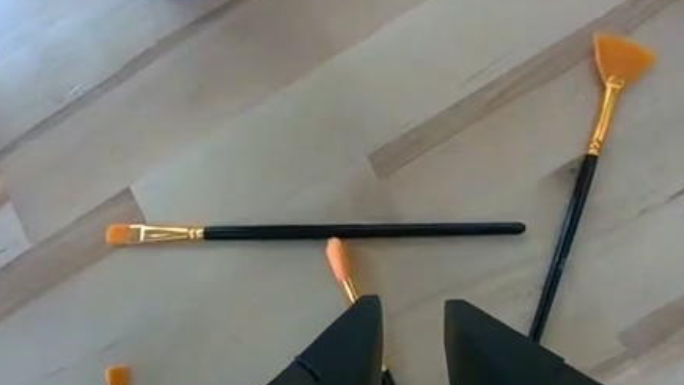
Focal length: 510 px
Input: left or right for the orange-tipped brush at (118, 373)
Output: left
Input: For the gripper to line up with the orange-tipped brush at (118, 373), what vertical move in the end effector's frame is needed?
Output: 7.5 centimetres down
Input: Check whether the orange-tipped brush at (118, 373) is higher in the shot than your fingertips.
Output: no
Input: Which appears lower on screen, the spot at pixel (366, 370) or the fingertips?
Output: the spot at pixel (366, 370)
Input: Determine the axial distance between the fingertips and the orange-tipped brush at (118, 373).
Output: 8.3 centimetres
